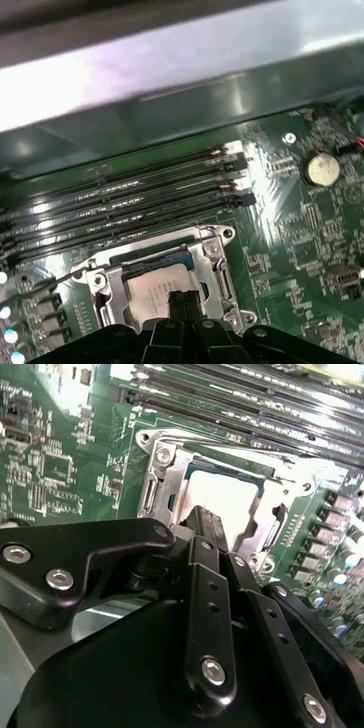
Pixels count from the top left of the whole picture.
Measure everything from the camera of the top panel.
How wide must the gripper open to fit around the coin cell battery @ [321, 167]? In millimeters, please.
24 millimeters.
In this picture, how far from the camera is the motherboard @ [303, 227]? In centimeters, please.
18.9 centimeters.
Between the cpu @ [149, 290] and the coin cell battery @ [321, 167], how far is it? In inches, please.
5.0 inches.
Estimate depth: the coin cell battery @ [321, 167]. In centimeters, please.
18.2 centimeters.
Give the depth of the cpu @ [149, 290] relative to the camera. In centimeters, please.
17.6 centimeters.
